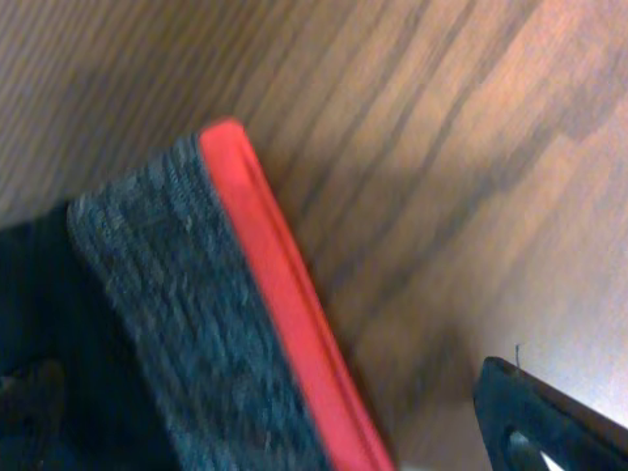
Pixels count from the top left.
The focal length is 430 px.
What distance separates point [41, 38] from point [132, 365] (meters)? Tell me briefly.

Looks like 0.096 m.

What distance separates point [338, 312] from the camera (meters)? Tell me briefly.

That's 0.105 m.

What depth would a depth sensor at the camera report for point [576, 245] (meters)? Tell me briefly.

That's 0.100 m.

Looking at this photo, what's the depth of point [619, 223] (meters)? Tell me briefly.

Point [619, 223] sits about 0.099 m away.

What's the camera depth reading for point [386, 432] (meters)? Tell me briefly.

Roughly 0.103 m from the viewpoint.

I want to know how far point [132, 365] is from the camera. In meters, please. Tell me briefly.

Close to 0.106 m.

